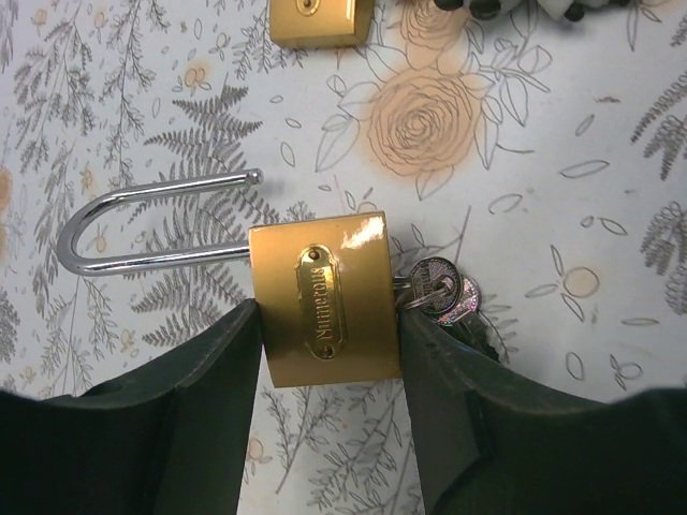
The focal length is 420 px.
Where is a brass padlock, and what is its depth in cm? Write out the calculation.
Pixel: (302, 24)
Endpoints: (269, 24), (369, 24)
Size in pixels = 369 - 269 = 100 px
Physical size: about 4.1 cm
Distance from the camera = focal length * physical size / size in pixels = 420 * 4.1 / 100 = 17.2 cm
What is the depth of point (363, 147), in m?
0.164
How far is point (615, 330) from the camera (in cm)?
12.3
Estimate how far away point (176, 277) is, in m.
0.208
